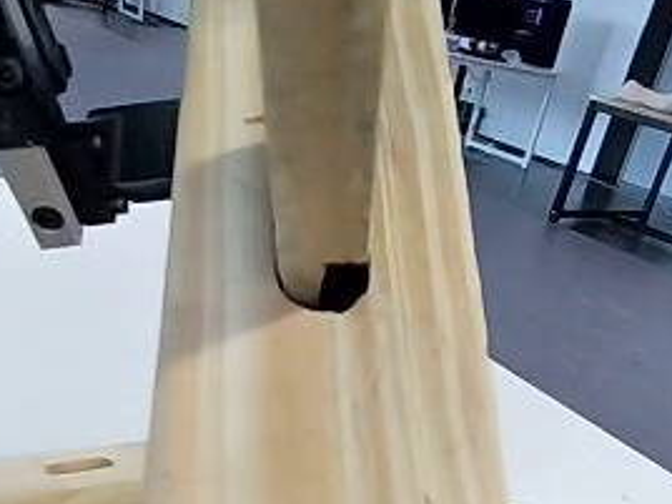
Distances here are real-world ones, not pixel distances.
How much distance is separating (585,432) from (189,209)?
0.439 meters

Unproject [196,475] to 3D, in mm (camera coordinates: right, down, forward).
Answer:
(-16, 25, 84)

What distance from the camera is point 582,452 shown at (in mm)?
462

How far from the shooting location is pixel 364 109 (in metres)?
0.075

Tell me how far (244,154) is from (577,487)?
1.238 ft

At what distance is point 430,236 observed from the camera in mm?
108

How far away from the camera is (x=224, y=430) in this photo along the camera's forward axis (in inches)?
3.42

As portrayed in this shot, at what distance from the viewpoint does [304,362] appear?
9.2cm

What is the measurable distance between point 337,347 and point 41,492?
0.266m

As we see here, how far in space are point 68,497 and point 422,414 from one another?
27.2 centimetres

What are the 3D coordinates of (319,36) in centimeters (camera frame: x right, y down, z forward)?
(-0.1, -1.8, 7.2)

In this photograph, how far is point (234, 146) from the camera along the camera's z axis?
0.114m

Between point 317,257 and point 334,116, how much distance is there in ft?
0.067

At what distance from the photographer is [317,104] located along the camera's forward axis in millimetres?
75

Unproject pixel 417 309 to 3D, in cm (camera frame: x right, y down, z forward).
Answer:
(1.0, 0.7, 9.9)

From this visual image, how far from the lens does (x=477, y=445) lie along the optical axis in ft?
0.289

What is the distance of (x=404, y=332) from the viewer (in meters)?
0.096

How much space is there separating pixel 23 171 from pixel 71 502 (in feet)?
0.619
